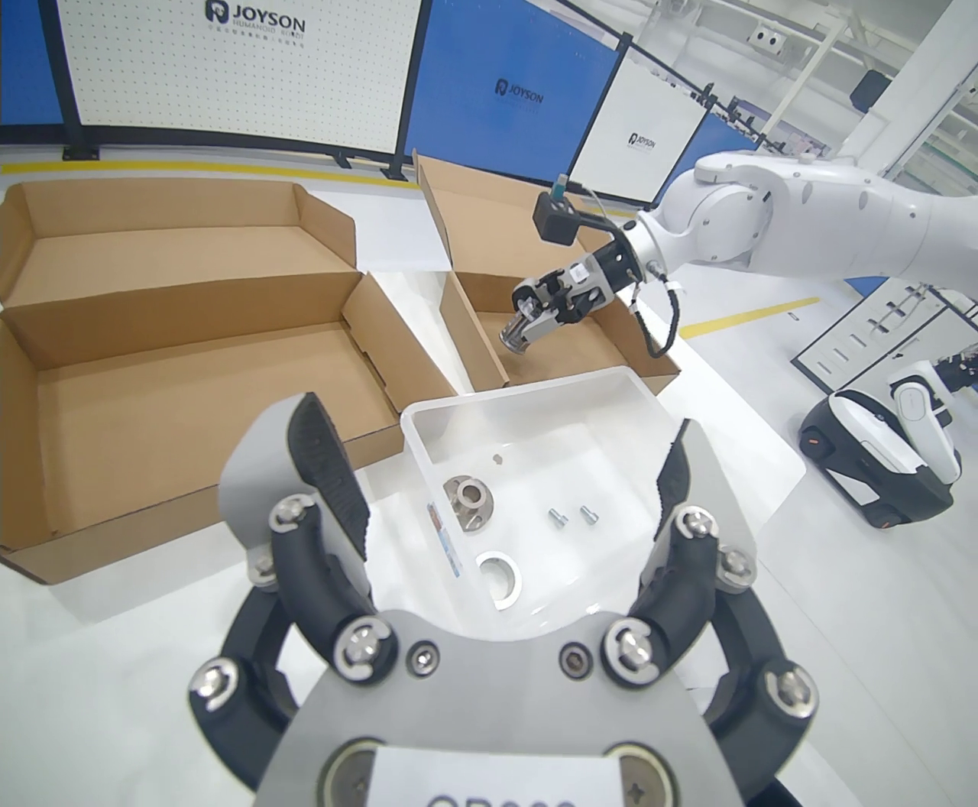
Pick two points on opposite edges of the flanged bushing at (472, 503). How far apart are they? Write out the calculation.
Actual span ≈ 5.6 cm
Endpoints: (459, 475), (483, 526)
Span in the image = sqrt((483 - 459)^2 + (526 - 475)^2) = 56 px
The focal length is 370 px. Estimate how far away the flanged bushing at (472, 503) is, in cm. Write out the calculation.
Depth = focal length * actual span / span in the image = 370 * 5.6 / 56 = 37.0 cm
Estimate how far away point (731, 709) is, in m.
0.065
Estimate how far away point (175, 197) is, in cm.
43.6
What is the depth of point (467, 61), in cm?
175.3
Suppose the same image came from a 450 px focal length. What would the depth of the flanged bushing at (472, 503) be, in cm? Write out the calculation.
Depth = focal length * actual span / span in the image = 450 * 5.6 / 56 = 45.0 cm
